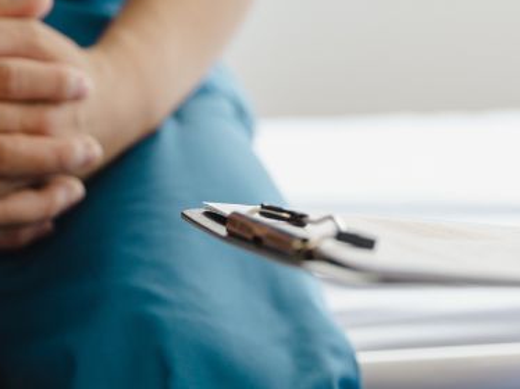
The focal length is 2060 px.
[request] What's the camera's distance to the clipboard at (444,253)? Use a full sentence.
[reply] The image puts the clipboard at (444,253) at a depth of 0.93 m.
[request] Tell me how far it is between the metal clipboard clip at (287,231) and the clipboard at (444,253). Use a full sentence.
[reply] Measured point to point, the metal clipboard clip at (287,231) and the clipboard at (444,253) are 0.07 m apart.
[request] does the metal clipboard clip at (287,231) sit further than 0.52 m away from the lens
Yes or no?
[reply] Yes
